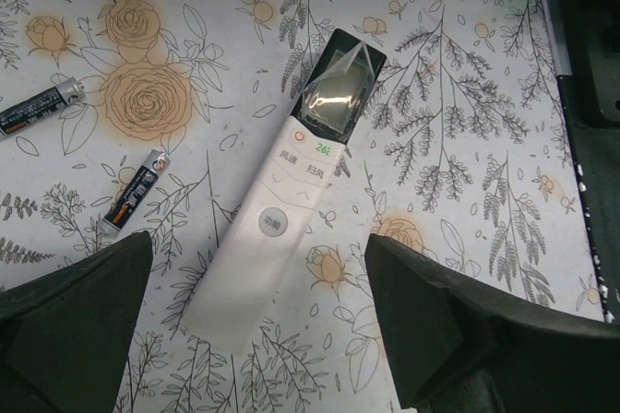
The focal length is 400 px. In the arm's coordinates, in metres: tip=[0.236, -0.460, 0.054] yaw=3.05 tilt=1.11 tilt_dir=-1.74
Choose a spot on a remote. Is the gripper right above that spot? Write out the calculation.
Remote: at (245, 274)
Going straight down, the gripper lands at: (252, 249)
Error right in the image ≈ -0.003 m
Error up in the image ≈ -0.009 m
Image right, in the arm's axes = (cos(yaw), sin(yaw)) = (cos(3.05), sin(3.05)) = (-0.996, 0.091)
Image up, in the arm's axes = (-sin(yaw), cos(yaw)) = (-0.091, -0.996)
Move = error right · image right + error up · image up = -0.003 · (-0.996, 0.091) + (-0.009) · (-0.091, -0.996) = (0.004, 0.009) m
New position = tip + move = (0.236, -0.460) + (0.004, 0.009) = (0.240, -0.451) m
Length of the move = √(0.004² + 0.009²) = 0.010 m
Lined up (within 0.02 m)? 0.010 < 0.02, so yes
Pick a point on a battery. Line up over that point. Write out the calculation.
Battery: at (58, 97)
Going straight down, the gripper lands at: (252, 249)
Error right in the image ≈ -0.086 m
Error up in the image ≈ 0.066 m
Image right, in the arm's axes = (cos(yaw), sin(yaw)) = (cos(3.05), sin(3.05)) = (-0.996, 0.091)
Image up, in the arm's axes = (-sin(yaw), cos(yaw)) = (-0.091, -0.996)
Move = error right · image right + error up · image up = -0.086 · (-0.996, 0.091) + 0.066 · (-0.091, -0.996) = (0.080, -0.074) m
New position = tip + move = (0.236, -0.460) + (0.080, -0.074) = (0.316, -0.534) m
Length of the move = √(0.080² + (-0.074)²) = 0.109 m
Lined up before the move (within 0.02 m)? 0.109 ≥ 0.02, so no
